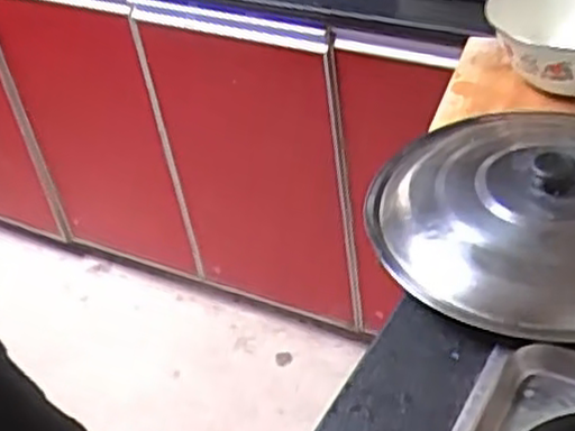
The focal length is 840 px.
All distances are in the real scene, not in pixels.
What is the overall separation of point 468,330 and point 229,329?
1.148 meters

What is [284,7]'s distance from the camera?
50.22 inches

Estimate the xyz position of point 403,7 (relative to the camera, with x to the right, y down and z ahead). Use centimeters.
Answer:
(17.2, -30.9, 123.1)

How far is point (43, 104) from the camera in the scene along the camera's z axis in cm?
171.5

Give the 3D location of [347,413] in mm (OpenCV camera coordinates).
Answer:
(47, 156, 654)

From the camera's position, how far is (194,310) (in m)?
1.852

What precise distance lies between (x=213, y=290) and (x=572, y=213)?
1.179 metres

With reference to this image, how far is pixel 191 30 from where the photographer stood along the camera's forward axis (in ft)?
4.602

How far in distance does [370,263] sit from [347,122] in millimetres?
294

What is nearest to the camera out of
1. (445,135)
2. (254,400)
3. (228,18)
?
(445,135)

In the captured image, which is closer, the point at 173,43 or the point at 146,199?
the point at 173,43

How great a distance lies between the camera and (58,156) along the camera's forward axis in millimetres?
1788

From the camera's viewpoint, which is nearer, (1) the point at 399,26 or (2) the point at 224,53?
(1) the point at 399,26

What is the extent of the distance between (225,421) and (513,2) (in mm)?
1040

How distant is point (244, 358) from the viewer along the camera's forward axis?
1.746 metres

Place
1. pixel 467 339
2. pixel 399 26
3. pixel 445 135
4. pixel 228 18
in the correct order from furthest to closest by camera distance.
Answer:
pixel 228 18 > pixel 399 26 > pixel 445 135 > pixel 467 339

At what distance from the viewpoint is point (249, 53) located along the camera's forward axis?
138.2cm

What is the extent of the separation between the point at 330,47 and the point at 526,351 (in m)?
0.714

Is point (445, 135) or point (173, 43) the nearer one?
point (445, 135)

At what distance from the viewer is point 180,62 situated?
148.4 cm

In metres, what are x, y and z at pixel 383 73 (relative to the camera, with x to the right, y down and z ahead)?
(0.146, -0.217, 1.267)

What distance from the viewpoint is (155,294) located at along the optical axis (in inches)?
74.22

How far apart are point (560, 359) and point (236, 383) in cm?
113.3
